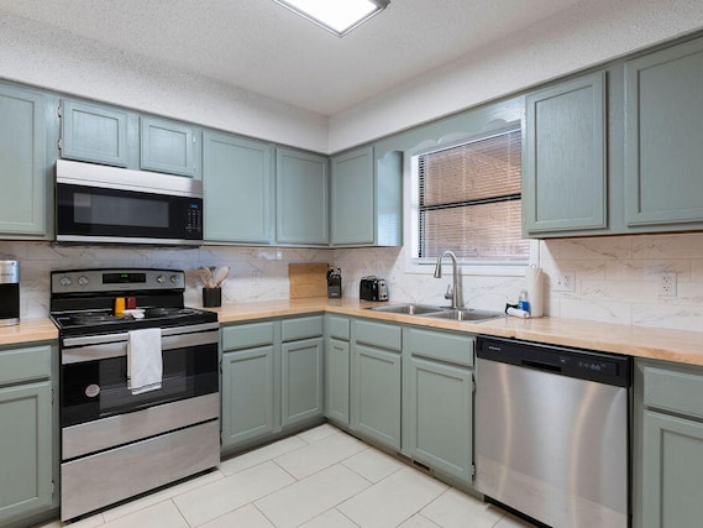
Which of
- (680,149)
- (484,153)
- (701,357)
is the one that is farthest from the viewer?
(484,153)

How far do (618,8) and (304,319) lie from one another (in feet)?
8.11

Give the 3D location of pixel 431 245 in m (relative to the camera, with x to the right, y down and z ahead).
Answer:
(0.64, -0.15, 3.15)

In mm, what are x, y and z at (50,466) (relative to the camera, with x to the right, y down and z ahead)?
(-1469, 986, 1842)

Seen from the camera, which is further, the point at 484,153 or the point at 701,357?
the point at 484,153

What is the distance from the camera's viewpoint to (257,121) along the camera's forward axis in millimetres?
3009

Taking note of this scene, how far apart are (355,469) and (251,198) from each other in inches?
79.3

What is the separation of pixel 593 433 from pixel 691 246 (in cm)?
102

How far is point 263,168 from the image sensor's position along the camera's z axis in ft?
9.97

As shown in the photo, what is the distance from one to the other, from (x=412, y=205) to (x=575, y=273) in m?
1.34

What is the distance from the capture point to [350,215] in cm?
330

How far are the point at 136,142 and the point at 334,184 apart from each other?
5.28ft

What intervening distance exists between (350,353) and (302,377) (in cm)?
41

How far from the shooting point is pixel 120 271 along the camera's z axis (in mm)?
2513

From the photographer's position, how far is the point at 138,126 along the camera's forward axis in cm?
240

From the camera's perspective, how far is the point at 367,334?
2.65 m

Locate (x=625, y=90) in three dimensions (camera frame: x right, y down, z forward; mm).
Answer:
(1273, -805, 1862)

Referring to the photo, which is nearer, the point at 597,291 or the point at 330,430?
the point at 597,291

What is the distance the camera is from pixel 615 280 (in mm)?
2133

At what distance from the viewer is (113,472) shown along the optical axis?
198cm

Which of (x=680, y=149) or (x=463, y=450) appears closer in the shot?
(x=680, y=149)

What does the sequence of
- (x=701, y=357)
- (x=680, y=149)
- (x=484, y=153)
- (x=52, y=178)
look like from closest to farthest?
(x=701, y=357) → (x=680, y=149) → (x=52, y=178) → (x=484, y=153)

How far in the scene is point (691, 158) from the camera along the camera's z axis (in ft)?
5.55
